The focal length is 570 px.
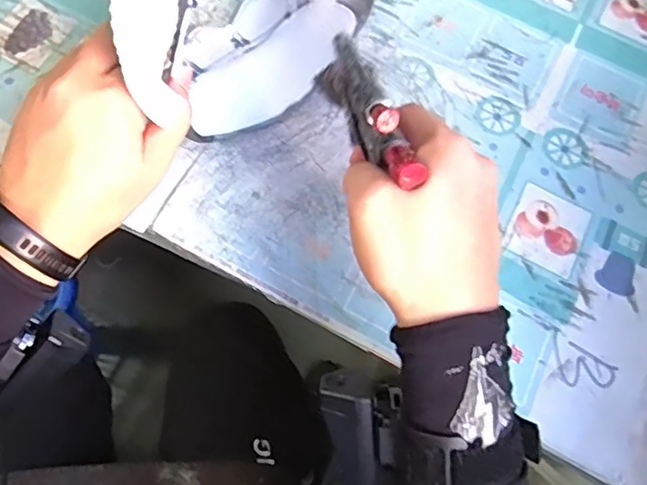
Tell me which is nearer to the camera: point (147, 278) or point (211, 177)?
point (211, 177)

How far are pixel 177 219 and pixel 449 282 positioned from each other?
9.82 inches

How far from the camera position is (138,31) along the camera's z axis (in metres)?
0.28

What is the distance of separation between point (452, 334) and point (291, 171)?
0.801 ft

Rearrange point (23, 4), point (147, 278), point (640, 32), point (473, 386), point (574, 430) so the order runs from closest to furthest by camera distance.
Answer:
1. point (473, 386)
2. point (574, 430)
3. point (23, 4)
4. point (640, 32)
5. point (147, 278)

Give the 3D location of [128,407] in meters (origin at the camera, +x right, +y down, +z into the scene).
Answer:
(-0.385, 0.325, 1.110)

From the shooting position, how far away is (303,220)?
46.8cm

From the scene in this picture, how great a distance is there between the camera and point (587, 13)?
22.70 inches

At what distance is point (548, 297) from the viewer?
0.47 meters

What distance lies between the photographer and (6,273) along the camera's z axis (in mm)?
296

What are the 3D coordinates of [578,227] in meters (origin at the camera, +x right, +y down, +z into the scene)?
(0.212, -0.013, 0.496)

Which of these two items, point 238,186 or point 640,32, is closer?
point 238,186

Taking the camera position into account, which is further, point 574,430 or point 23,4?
point 23,4

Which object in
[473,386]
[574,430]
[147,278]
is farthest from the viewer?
[147,278]

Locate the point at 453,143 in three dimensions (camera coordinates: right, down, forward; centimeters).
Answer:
(6.6, -5.0, 29.7)

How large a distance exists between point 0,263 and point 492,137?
1.325ft

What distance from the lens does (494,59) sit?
0.55 meters

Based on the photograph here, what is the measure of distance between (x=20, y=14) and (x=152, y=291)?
0.74 m

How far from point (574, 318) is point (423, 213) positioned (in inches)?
9.82

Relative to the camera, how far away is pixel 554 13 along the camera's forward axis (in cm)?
57.3

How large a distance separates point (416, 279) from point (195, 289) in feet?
3.14

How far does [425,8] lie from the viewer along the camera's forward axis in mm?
562

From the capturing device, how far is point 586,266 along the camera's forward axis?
0.48 meters
